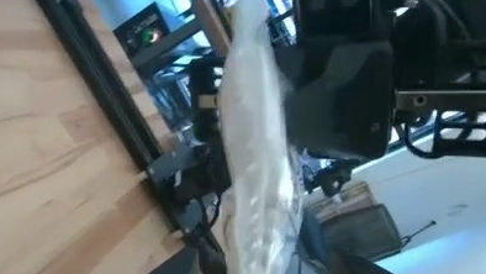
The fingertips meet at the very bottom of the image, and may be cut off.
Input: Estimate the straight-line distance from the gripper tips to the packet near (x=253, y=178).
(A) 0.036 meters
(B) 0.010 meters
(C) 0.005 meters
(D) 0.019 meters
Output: A
